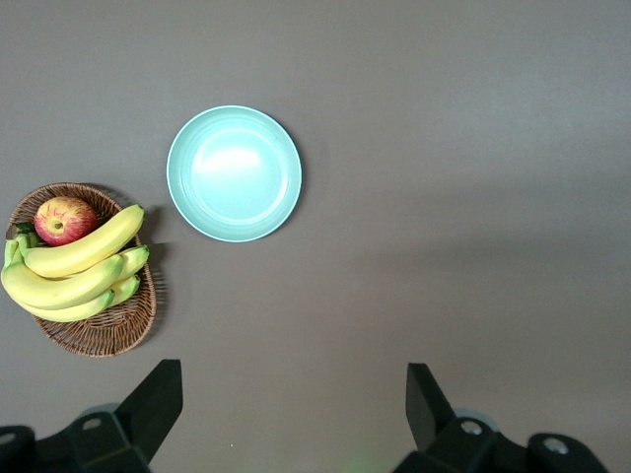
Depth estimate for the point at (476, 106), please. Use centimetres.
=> I'd say 56.2 centimetres.
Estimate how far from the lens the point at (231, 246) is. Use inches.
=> About 23.8 inches from the camera.
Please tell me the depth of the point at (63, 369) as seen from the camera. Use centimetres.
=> The camera is 64.7 centimetres from the point at (63, 369).
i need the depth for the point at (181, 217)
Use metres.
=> 0.596 metres, roughly.
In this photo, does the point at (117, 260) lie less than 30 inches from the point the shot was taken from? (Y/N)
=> Y.
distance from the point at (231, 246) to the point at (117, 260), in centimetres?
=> My estimate is 16.1 centimetres.
